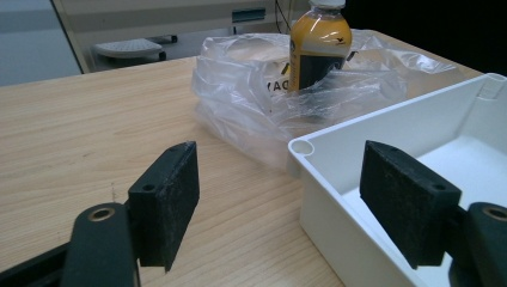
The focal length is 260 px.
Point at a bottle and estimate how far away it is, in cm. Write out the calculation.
Pixel: (321, 34)
Edges: (291, 44), (350, 47)
Apparent size = √((350 - 291)² + (47 - 44)²) = 59 px
True size ≈ 5.3 cm
Depth = focal length · true size / apparent size = 260 · 5.3 / 59 = 23.4 cm
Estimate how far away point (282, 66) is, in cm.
38.4
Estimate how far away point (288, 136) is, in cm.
20.0
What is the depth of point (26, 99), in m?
0.358
